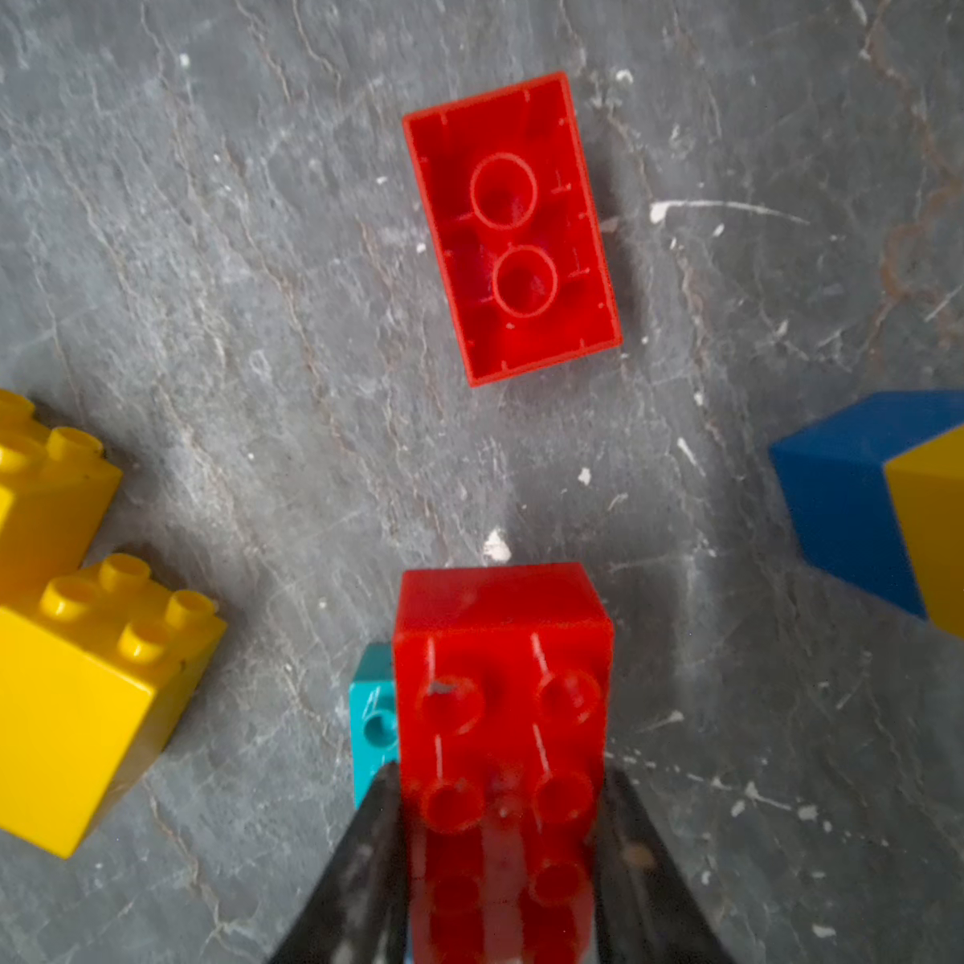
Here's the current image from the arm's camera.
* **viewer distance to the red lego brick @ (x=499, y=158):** 10.3cm
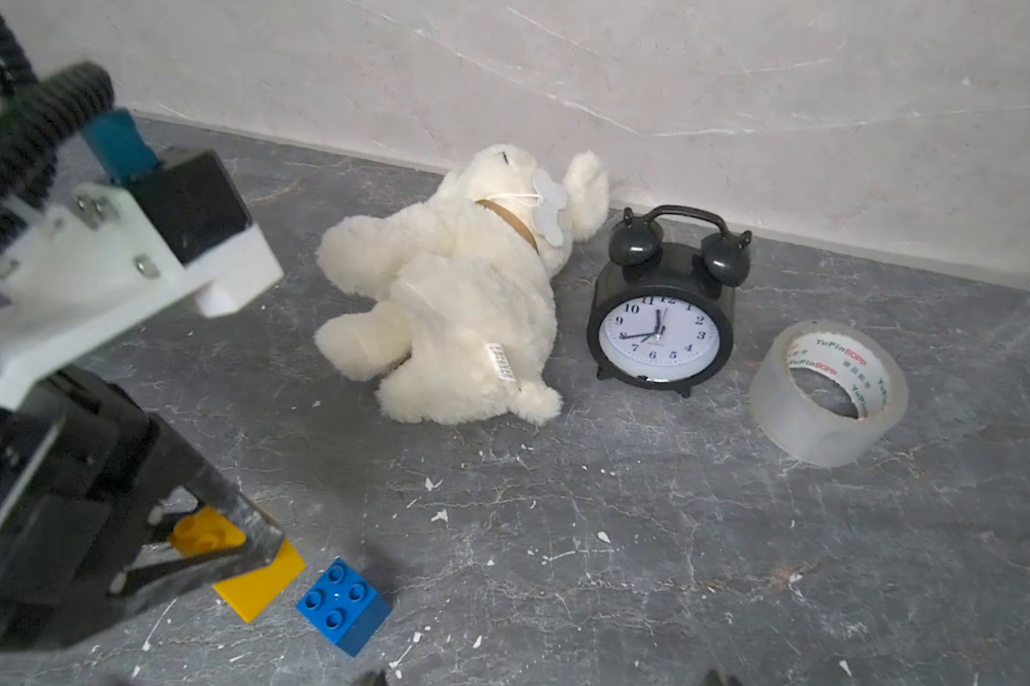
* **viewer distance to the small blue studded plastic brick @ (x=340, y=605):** 27.2cm
